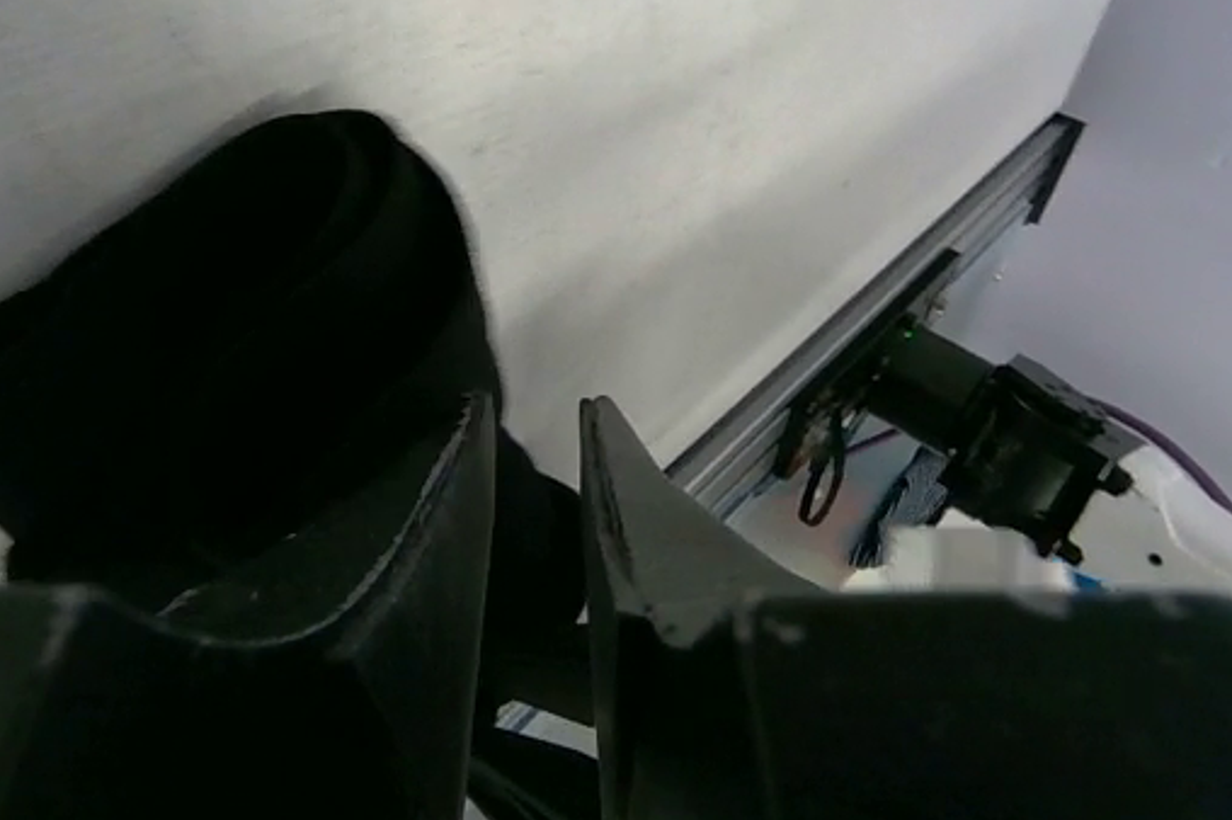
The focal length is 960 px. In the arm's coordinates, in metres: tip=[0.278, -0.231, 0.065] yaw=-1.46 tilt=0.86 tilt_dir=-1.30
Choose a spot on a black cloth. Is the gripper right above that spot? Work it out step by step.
Black cloth: at (166, 406)
Going straight down, the gripper lands at: (459, 354)
Error right in the picture ≈ -0.044 m
Error up in the picture ≈ 0.016 m (measured parallel to the ground, though from here the point appears below the landing spot)
Picture right, in the arm's axes = (cos(yaw), sin(yaw)) = (cos(-1.46), sin(-1.46)) = (0.111, -0.994)
Picture up, in the arm's axes = (-sin(yaw), cos(yaw)) = (0.994, 0.111)
Move = error right · picture right + error up · picture up = -0.044 · (0.111, -0.994) + 0.016 · (0.994, 0.111) = (0.011, 0.046) m
New position = tip + move = (0.278, -0.231) + (0.011, 0.046) = (0.289, -0.185) m
Distance to move = √(0.011² + 0.046²) = 0.047 m
Lined up (within 0.02 m)? 0.047 ≥ 0.02, so no
